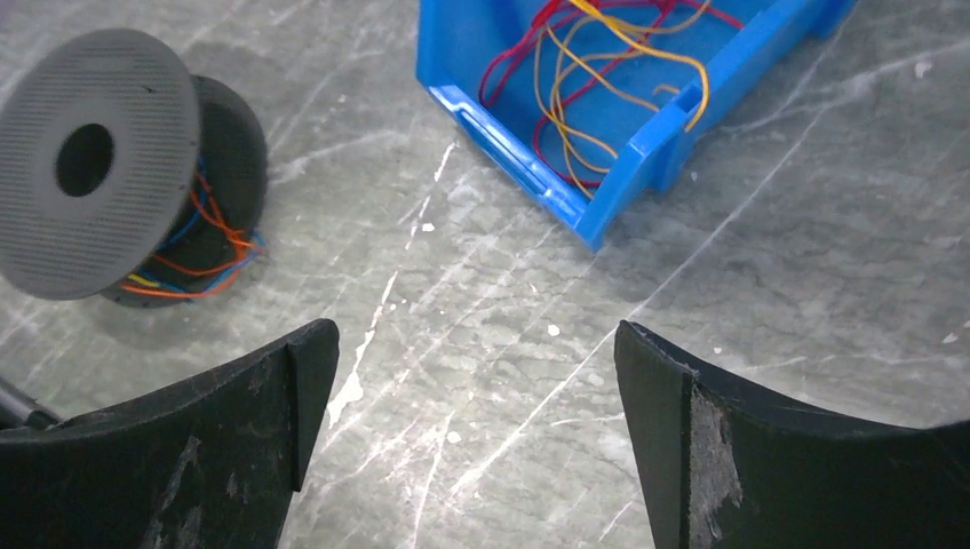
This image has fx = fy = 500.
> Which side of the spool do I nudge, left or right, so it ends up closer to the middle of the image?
Left.
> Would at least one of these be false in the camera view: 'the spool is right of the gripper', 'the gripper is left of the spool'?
Yes.
